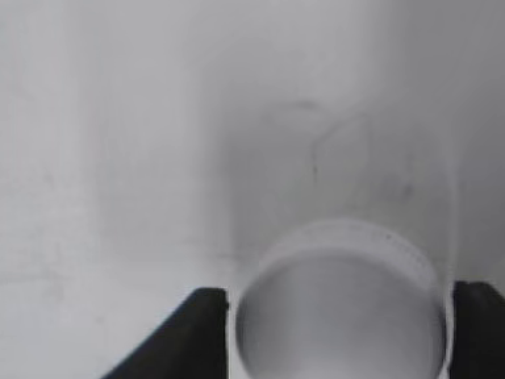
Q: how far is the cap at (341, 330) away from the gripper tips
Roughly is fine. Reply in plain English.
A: About 1 centimetre.
